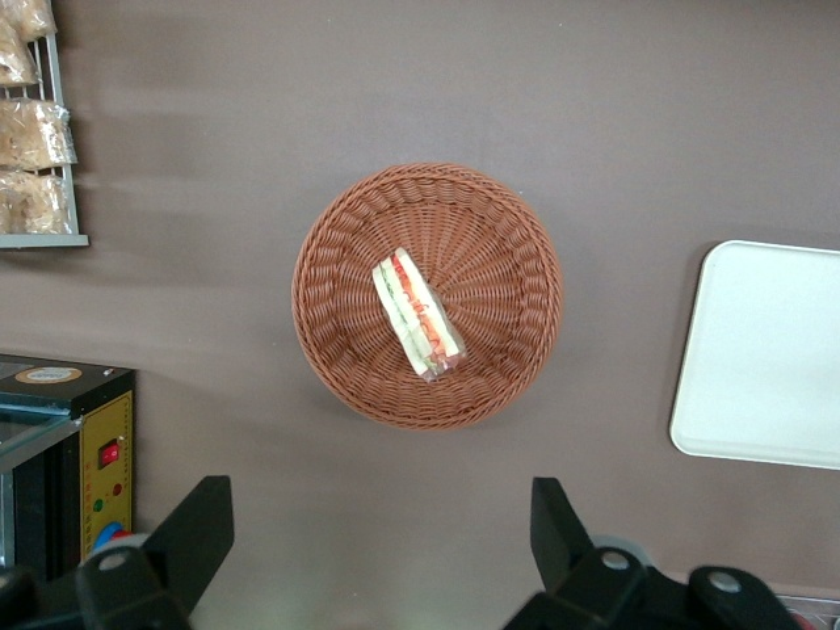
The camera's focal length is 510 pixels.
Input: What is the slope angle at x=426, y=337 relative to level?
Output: 40 deg
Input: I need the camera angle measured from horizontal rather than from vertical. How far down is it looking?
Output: 81 deg
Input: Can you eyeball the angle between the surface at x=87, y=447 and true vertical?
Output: 0 deg
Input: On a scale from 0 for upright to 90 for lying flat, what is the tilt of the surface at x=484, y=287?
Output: 89 deg
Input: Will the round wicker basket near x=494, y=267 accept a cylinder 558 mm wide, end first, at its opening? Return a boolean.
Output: False
